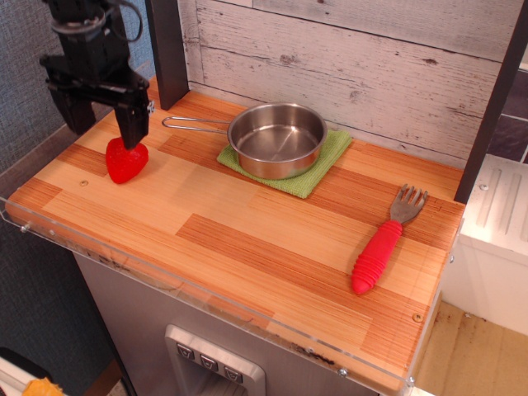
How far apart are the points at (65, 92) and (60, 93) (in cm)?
0.5
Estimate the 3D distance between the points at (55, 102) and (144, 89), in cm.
9.3
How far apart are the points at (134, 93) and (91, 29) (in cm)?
5.8
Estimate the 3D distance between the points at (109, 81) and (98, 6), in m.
0.055
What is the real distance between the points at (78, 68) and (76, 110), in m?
0.057
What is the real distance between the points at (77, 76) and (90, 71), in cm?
1.7
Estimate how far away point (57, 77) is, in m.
0.420
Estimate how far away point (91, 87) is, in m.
0.421
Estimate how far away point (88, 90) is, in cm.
41.8
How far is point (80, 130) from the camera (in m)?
0.453
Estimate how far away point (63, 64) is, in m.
0.412
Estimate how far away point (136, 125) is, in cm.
41.3
